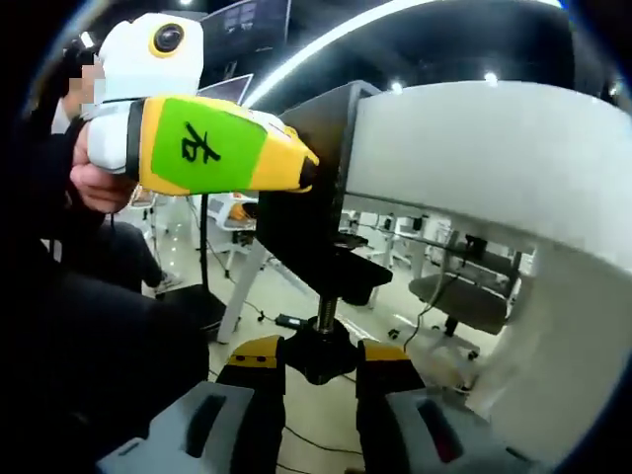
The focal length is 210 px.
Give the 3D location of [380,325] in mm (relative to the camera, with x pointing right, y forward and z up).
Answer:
(357, 1220, -568)

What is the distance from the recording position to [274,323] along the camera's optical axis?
3.467 ft

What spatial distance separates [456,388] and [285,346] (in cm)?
108.1

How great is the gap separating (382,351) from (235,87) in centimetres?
93.4

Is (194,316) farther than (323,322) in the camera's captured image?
Yes

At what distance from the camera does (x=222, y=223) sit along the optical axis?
133.3 centimetres

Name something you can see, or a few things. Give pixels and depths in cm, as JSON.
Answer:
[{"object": "black knob", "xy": [318, 346], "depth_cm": 8.8}, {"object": "threaded screw", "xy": [326, 311], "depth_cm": 9.0}]

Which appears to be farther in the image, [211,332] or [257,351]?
[211,332]

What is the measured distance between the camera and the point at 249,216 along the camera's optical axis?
150.5cm

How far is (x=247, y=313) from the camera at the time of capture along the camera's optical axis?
1086 millimetres

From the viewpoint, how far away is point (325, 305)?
0.089m

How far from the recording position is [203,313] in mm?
854

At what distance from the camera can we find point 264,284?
1.485 meters

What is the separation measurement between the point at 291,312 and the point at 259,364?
1221 millimetres

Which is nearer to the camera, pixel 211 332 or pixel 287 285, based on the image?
pixel 211 332

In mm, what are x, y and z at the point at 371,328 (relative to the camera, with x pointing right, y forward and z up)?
(289, 1181, -566)

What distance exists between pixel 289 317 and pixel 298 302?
0.223 metres

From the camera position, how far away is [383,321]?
1.268 metres
